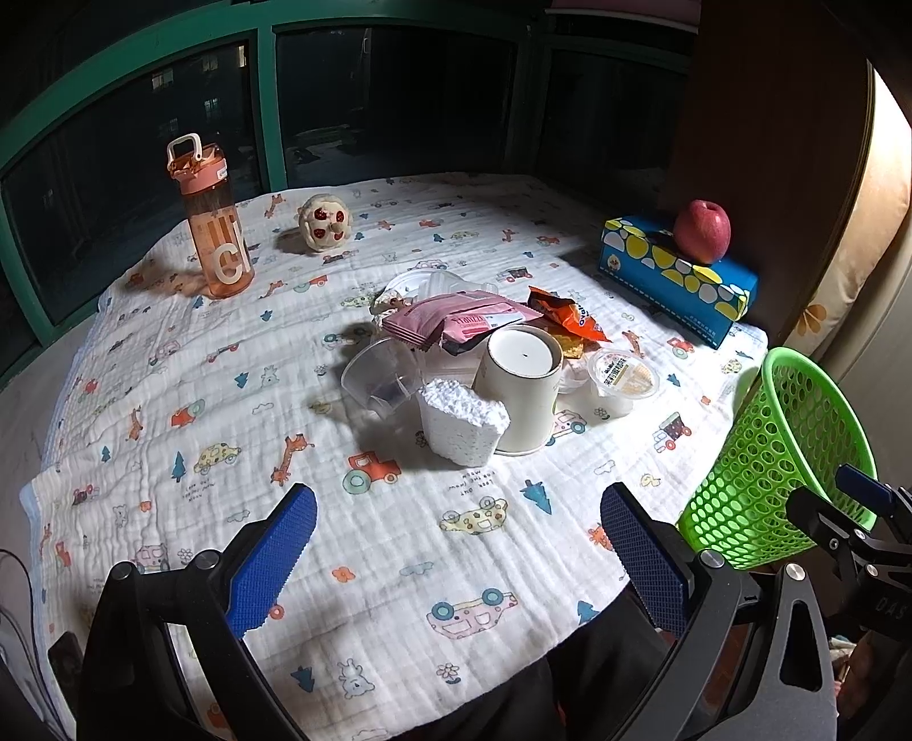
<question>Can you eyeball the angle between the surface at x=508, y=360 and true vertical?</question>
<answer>78 degrees.</answer>
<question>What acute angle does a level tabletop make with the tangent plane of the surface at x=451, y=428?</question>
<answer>90 degrees.</answer>
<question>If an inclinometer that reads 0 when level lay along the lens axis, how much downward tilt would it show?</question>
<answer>46 degrees.</answer>
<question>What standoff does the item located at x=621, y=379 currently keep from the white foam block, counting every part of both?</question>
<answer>0.104m.</answer>
